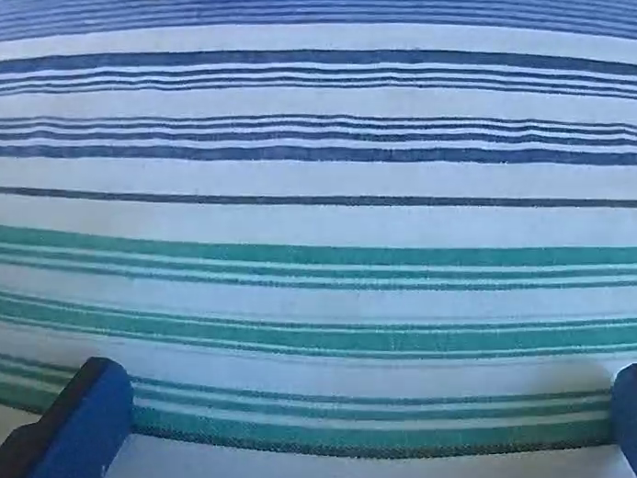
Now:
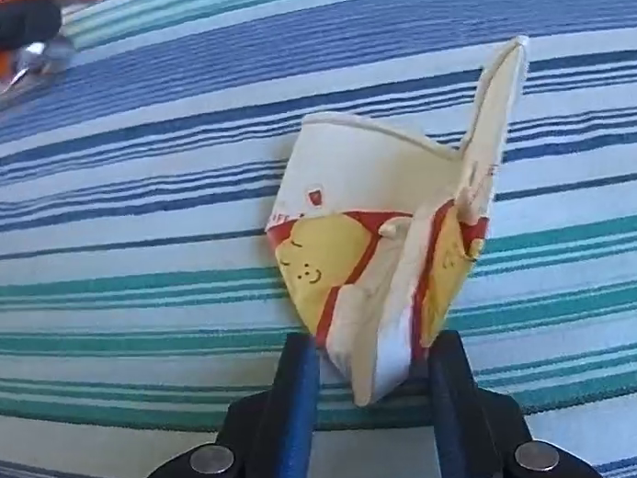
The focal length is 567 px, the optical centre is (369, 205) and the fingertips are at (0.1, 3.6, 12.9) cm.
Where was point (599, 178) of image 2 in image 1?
[523, 198]
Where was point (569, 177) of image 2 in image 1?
[489, 191]
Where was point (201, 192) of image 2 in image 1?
[87, 142]
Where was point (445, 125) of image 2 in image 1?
[362, 107]
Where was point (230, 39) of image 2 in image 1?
out of view
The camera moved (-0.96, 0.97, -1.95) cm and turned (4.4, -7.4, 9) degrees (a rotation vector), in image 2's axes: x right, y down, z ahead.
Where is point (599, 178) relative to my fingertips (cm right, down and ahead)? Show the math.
Match in image 1: (523, 198)
Lens distortion: large, but it has little effect on this depth
Corrected for the turn = (523, 198) rotated by (-4.4, 7.4, -9) degrees = (605, 211)
Parallax in y = 211 − 178 = 33 px
Pixels from centre = 211 − 205 = 6 px
Depth = (focal length × move down − pixels from centre × move ahead) ÷ parallax = (567 × 0.97 − 6 × (-1.95)) ÷ 33 = (549.99 − (-11.7)) ÷ 33 = 561.69 ÷ 33 = 17.0 cm
Right of the camera ≈ 7.3 cm
Down from the camera ≈ -0.9 cm
From the fingertips = (right, down, depth) − fingertips = (7.3, -0.9, 17.0) − (0.1, 3.6, 12.9) = (7.2, -4.5, 4.1) cm
Would closing now pinch that exact spot? no
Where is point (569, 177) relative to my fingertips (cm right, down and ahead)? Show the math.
Match in image 1: (489, 191)
Lens distortion: small
Corrected for the turn = (489, 191) rotated by (-4.4, 7.4, -9) degrees = (567, 210)
Parallax in y = 210 − 177 = 33 px
Pixels from centre = 210 − 205 = 5 px
Depth = (focal length × move down − pixels from centre × move ahead) ÷ parallax = (567 × 0.97 − 5 × (-1.95)) ÷ 33 = (549.99 − (-9.75)) ÷ 33 = 559.74 ÷ 33 = 17.0 cm
Right of the camera ≈ 6.3 cm
Down from the camera ≈ -0.9 cm
From the fingertips = (right, down, depth) − fingertips = (6.3, -0.9, 17.0) − (0.1, 3.6, 12.9) = (6.2, -4.5, 4.1) cm
Would closing now pinch that exact spot? no
